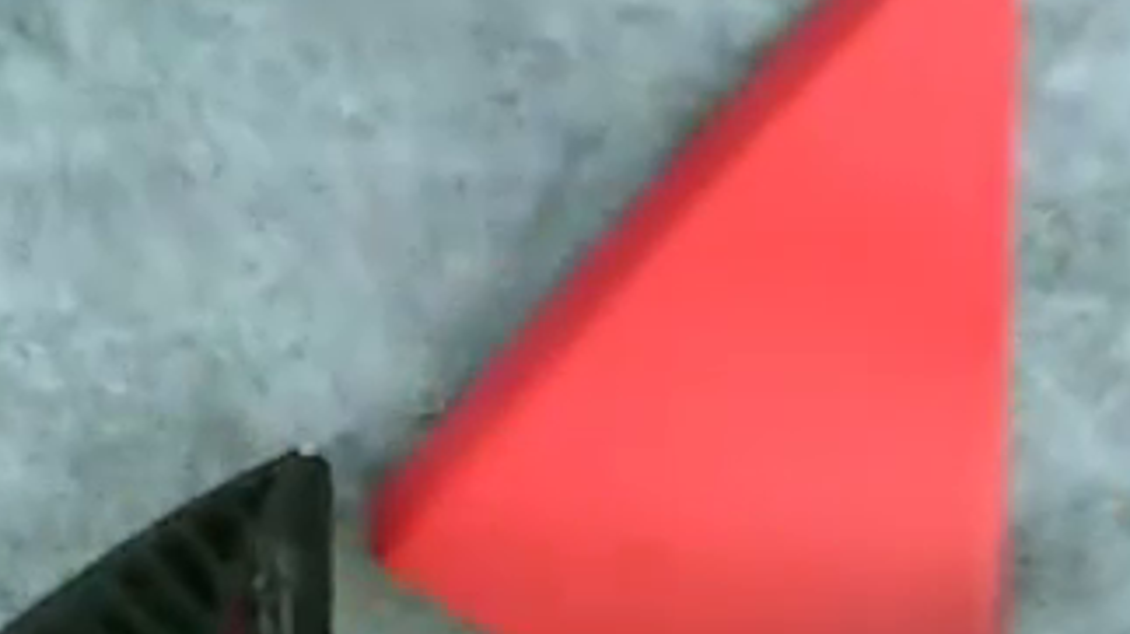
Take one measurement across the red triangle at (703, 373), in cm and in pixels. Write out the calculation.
Real size ≈ 4.0 cm
Edges: (488, 368), (1006, 382)
Apparent size = √((1006 - 488)² + (382 - 368)²) = 518 px
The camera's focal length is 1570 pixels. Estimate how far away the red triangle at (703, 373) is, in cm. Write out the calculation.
Depth = focal length × real size / apparent size = 1570 × 4.0 / 518 = 12.1 cm
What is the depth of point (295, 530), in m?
0.111
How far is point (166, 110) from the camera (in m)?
0.119
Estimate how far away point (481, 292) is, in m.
0.126
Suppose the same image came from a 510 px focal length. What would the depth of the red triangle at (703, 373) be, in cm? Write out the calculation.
Depth = focal length × real size / apparent size = 510 × 4.0 / 518 = 3.9 cm
